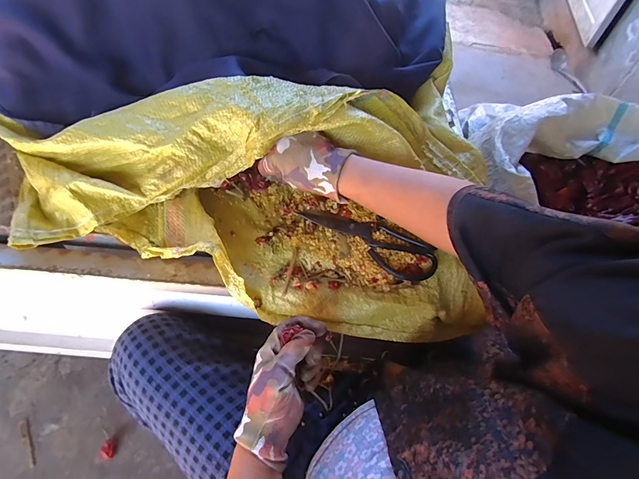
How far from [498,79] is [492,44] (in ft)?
1.335

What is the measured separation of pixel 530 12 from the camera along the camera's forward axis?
1982 millimetres

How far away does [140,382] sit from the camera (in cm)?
42.2

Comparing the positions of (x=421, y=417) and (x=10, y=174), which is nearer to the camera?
(x=421, y=417)

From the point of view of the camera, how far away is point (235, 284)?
1.372 feet

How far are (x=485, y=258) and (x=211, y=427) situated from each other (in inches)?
13.96

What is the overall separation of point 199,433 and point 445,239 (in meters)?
0.354

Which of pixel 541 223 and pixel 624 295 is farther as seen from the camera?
pixel 541 223

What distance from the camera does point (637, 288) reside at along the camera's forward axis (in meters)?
0.210

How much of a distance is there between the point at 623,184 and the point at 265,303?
0.754 m

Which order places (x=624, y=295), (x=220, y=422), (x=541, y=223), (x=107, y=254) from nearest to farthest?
(x=624, y=295), (x=541, y=223), (x=220, y=422), (x=107, y=254)

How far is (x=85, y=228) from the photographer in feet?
1.432

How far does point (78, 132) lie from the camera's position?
419 mm

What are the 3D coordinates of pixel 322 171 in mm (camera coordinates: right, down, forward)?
(4, -81, 410)

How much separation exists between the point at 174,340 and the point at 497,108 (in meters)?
0.839

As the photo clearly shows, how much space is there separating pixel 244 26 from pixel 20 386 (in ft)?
3.484

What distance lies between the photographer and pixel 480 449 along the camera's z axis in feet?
0.802

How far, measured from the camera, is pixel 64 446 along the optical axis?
82.7 centimetres

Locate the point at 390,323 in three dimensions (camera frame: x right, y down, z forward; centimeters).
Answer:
(9.5, 11.3, 45.6)

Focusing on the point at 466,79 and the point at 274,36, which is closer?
the point at 274,36

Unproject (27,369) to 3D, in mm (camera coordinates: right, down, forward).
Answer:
(-791, 353, 927)

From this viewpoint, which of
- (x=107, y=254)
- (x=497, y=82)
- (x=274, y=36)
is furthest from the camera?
(x=497, y=82)

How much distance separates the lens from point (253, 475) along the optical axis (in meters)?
0.316
